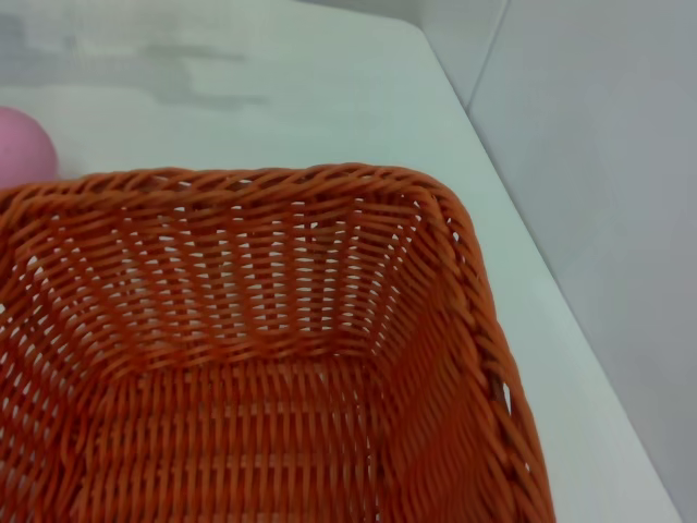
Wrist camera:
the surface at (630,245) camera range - 0.382 m
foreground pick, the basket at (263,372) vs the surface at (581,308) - the basket at (263,372)
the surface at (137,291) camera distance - 0.309 m
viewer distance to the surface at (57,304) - 0.292 m
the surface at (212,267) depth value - 0.306 m
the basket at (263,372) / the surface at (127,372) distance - 0.068 m
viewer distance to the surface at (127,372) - 0.335 m
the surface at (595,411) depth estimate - 0.387 m
